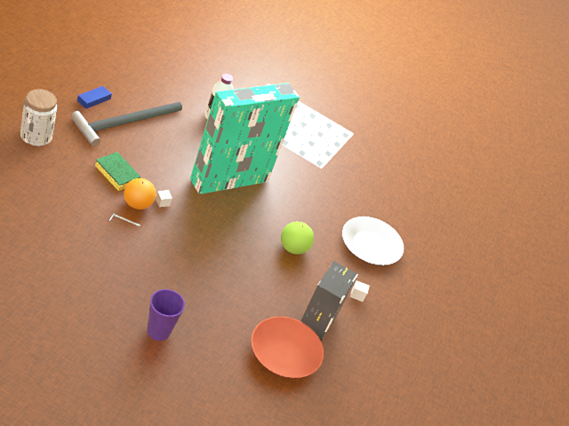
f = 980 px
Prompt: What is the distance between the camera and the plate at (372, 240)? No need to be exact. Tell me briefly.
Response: Around 2.5 m.

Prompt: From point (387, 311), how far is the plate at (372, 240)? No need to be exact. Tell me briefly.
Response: 0.2 m or so.

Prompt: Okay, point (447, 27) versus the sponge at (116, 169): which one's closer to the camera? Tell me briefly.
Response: The sponge at (116, 169), it seems.

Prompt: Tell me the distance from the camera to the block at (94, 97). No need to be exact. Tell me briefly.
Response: About 2.6 m.

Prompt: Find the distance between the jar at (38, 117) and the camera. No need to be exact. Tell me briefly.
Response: That's 2.4 m.

